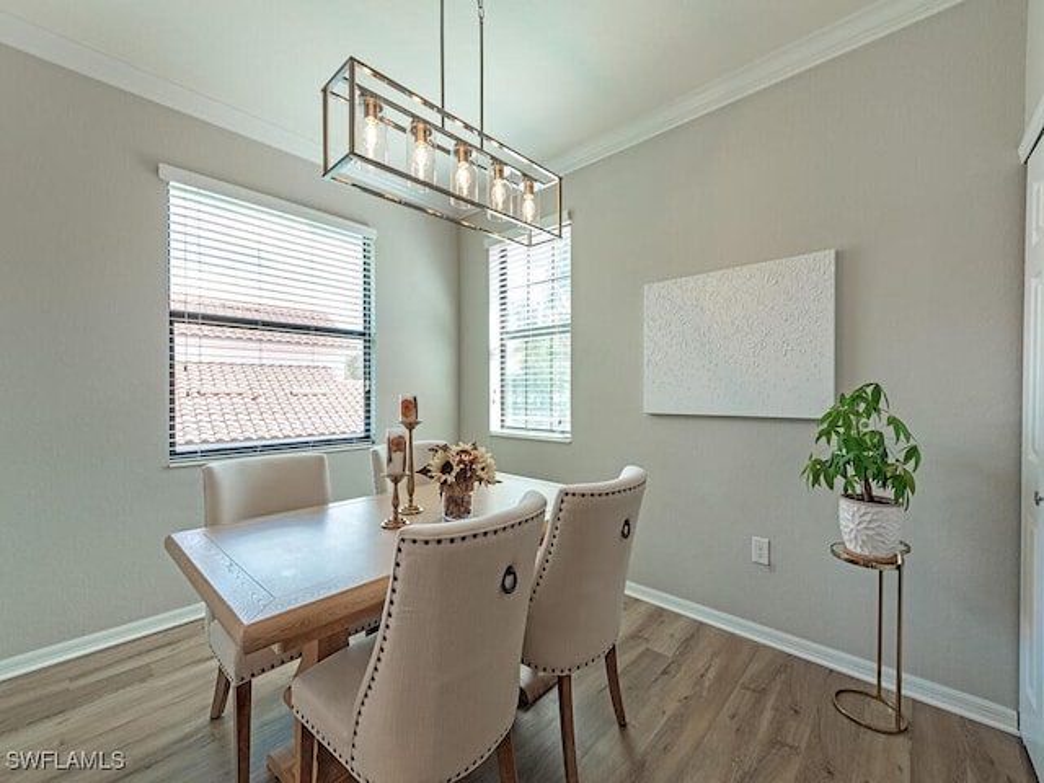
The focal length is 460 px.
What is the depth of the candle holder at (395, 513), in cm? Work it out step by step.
Edge pixels: (401, 472), (394, 530)
Real size ≈ 21.0 cm
Size in pixels = √((401 - 394)² + (530 - 472)²) = 58 px
Distance from the camera = focal length × real size / size in pixels = 460 × 21.0 / 58 = 166.6 cm
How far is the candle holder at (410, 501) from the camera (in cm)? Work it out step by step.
Edge pixels: (411, 420), (411, 517)
Real size ≈ 37.5 cm
Size in pixels = 517 - 420 = 97 px
Distance from the camera = focal length × real size / size in pixels = 460 × 37.5 / 97 = 177.8 cm
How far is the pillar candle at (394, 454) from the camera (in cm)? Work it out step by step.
Edge pixels: (396, 429), (396, 474)
Real size ≈ 16.1 cm
Size in pixels = 474 - 429 = 45 px
Distance from the camera = focal length × real size / size in pixels = 460 × 16.1 / 45 = 164.6 cm
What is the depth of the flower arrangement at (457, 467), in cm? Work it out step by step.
Edge pixels: (416, 472), (494, 461)
Real size ≈ 27.3 cm
Size in pixels = √((494 - 416)² + (472 - 461)²) = 79 px
Distance from the camera = focal length × real size / size in pixels = 460 × 27.3 / 79 = 159.0 cm
